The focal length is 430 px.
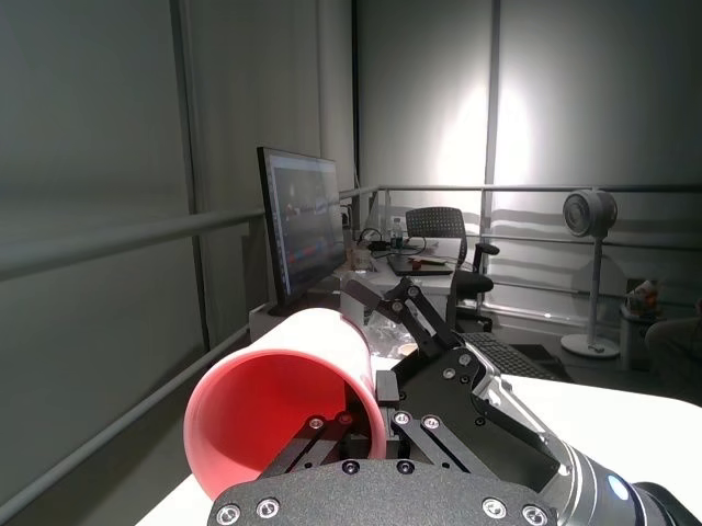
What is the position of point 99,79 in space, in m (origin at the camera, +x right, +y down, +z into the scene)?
(-0.536, -0.395, 0.919)

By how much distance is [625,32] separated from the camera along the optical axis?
98.65 inches

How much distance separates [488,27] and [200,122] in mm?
2282

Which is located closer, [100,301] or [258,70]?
[100,301]

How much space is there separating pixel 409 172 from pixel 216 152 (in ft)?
6.558

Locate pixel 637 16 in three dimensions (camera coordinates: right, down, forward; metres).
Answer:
(1.686, -1.426, 2.474)

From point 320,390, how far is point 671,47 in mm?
3193

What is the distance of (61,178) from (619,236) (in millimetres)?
2999

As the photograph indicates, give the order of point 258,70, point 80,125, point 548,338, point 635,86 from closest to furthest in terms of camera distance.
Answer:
point 80,125 < point 258,70 < point 635,86 < point 548,338

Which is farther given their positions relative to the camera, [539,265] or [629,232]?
[539,265]

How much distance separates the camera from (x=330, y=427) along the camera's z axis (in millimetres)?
148

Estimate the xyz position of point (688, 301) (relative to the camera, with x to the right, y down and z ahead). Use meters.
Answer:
(2.143, 0.249, 2.676)

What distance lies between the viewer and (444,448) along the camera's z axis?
0.132m

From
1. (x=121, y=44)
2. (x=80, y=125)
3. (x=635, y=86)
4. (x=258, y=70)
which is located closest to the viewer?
(x=80, y=125)

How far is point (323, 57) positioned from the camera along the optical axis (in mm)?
2382

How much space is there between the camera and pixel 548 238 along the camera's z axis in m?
2.926

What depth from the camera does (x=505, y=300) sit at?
313.0 centimetres

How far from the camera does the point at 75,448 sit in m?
0.898

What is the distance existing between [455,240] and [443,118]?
0.860 meters

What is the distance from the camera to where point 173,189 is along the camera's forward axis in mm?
1178

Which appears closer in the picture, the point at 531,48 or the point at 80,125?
the point at 80,125

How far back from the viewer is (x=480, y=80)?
9.304 ft

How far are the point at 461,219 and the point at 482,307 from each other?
75.8 centimetres
